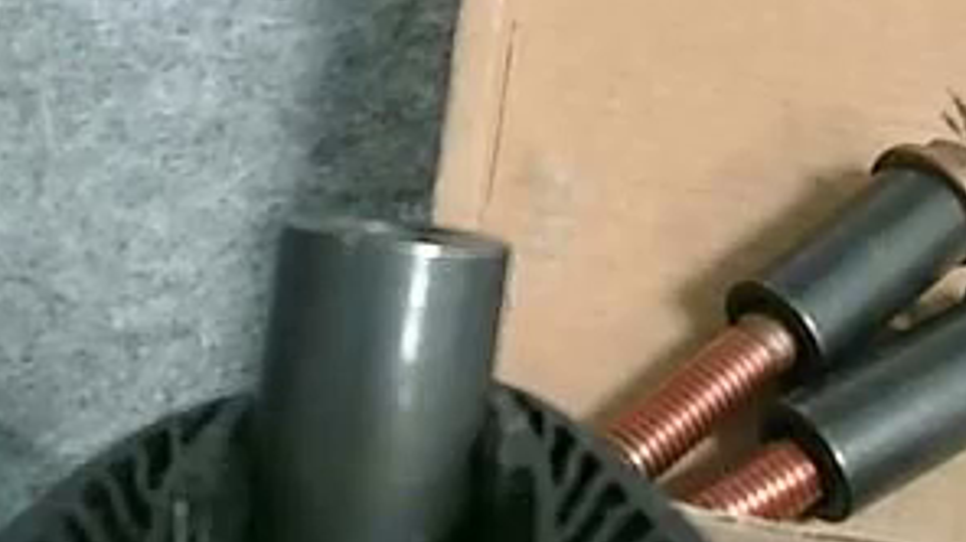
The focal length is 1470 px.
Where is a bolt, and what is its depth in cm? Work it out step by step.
Location: (925, 213)
Edges: (771, 265), (836, 355)
Span in pixels = √((836 - 771)² + (355 - 265)²) = 111 px
Physical span ≈ 1.4 cm
Depth = focal length × physical span / span in pixels = 1470 × 1.4 / 111 = 18.5 cm
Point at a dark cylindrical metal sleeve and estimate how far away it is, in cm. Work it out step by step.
Location: (367, 419)
Edges: (252, 445), (471, 477)
Span in pixels = √((471 - 252)² + (477 - 445)²) = 221 px
Physical span ≈ 1.7 cm
Depth = focal length × physical span / span in pixels = 1470 × 1.7 / 221 = 11.3 cm
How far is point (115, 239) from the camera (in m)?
0.211
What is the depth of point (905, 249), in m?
0.200
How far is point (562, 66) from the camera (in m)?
0.236
